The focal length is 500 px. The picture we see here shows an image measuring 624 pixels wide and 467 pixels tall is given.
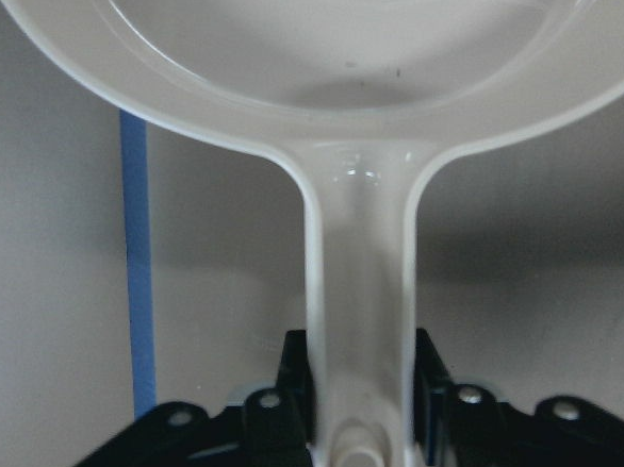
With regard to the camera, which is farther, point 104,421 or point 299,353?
point 104,421

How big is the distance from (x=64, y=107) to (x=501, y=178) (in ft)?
0.59

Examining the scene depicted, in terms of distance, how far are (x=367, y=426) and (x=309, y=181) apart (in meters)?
0.07

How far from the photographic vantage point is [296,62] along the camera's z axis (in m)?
0.18

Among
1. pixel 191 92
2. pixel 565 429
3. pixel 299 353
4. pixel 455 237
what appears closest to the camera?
pixel 565 429

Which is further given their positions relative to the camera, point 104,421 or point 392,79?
point 104,421

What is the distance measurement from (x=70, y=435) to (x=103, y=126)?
0.14 meters

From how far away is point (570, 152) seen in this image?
0.669ft

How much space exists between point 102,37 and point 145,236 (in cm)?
8.1

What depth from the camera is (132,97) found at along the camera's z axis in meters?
0.15

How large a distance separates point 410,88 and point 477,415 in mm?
125

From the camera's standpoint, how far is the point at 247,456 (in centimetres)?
8.2

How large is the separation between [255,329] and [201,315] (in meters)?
0.02

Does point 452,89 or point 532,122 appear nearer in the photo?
point 532,122

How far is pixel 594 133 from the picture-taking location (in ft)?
0.66

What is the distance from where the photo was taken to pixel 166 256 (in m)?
0.21

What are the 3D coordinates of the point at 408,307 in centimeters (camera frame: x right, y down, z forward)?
(2.8, 2.2, 14.4)

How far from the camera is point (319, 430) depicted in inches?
5.55

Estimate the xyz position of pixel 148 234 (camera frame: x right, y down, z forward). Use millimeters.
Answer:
(-69, 0, 211)

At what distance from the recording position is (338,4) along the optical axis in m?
0.18

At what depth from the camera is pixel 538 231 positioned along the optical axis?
0.694 feet

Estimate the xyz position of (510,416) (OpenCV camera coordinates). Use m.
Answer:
(0.043, 0.040, 0.108)

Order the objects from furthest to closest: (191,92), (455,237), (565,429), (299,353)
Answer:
(455,237) > (191,92) > (299,353) > (565,429)
